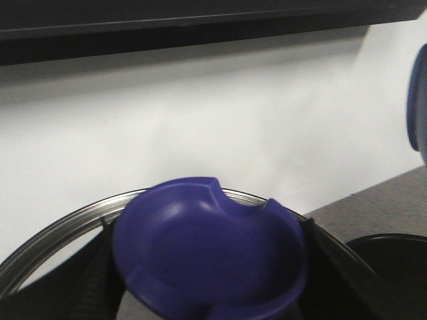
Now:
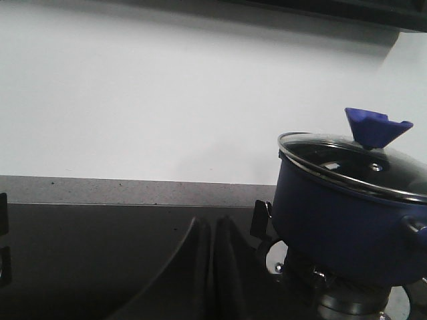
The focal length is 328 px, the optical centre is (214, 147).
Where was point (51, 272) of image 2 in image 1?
out of view
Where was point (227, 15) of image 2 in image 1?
[158, 57]
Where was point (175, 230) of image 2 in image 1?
out of view
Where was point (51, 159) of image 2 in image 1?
out of view
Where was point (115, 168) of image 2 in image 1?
hidden
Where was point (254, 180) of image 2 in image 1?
hidden
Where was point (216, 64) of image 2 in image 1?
[159, 127]
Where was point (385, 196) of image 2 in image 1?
out of view
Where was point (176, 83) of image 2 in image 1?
[106, 171]
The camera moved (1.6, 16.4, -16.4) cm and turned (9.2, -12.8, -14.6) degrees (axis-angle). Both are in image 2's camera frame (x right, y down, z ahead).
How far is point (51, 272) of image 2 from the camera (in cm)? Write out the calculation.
Match in image 1: out of view, so can't triangulate
Depth ≈ 33.8 cm
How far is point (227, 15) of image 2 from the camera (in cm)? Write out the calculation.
Match in image 1: (158, 57)
Lens distortion: small
Without the rotation = (158, 57) rotated by (-9.2, 12.8, 14.6) degrees = (249, 110)
Disparity in y = 110 − 15 = 95 px
Pixels from centre = 110 − 147 = -37 px
Depth = (focal length × move down − pixels from centre × move ahead) / disparity = (328 × 16.4 − (-37) × (-16.4)) / 95 = (5379.2 − 606.8) / 95 = 4772.4 / 95 = 50.2 cm
